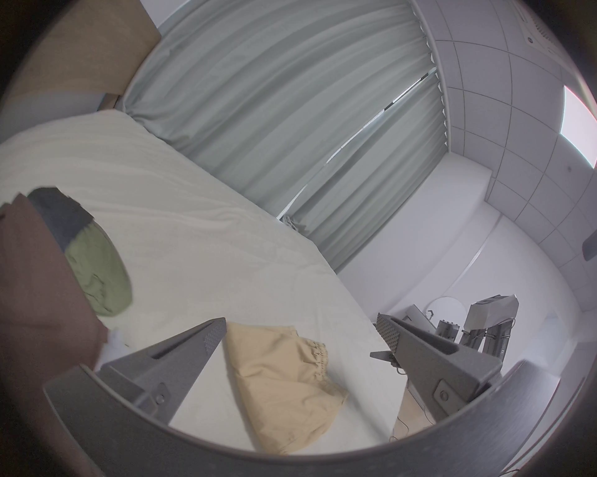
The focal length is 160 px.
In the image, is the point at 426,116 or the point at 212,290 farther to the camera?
the point at 426,116

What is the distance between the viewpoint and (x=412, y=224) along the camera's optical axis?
6.366 feet

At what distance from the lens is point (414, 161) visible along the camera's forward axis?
1.595m

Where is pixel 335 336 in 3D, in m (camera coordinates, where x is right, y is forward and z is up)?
(0.140, 0.537, -0.366)

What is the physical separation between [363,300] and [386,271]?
517 millimetres

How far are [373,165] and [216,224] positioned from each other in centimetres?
149.4

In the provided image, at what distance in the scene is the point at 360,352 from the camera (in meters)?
0.557

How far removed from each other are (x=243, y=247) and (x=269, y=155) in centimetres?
77.8

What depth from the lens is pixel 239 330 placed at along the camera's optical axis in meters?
0.266

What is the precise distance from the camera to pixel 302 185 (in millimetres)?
1301

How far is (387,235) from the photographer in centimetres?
207.4

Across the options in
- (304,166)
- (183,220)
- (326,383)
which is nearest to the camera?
(326,383)

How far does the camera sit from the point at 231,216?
2.274 ft

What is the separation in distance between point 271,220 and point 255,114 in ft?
2.436

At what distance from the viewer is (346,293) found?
1163 millimetres

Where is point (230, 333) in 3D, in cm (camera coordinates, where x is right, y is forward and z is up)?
(-12.0, 24.7, -16.8)

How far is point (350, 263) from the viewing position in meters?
2.228

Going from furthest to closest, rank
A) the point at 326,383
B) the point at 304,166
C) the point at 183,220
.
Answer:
the point at 304,166 > the point at 183,220 > the point at 326,383

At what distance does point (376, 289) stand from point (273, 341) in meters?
2.118

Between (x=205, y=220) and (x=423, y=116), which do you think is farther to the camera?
(x=423, y=116)

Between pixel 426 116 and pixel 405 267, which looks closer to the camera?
pixel 426 116

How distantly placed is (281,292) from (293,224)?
1.046m

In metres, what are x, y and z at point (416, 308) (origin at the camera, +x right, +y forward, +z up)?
(1.584, 1.757, -0.935)
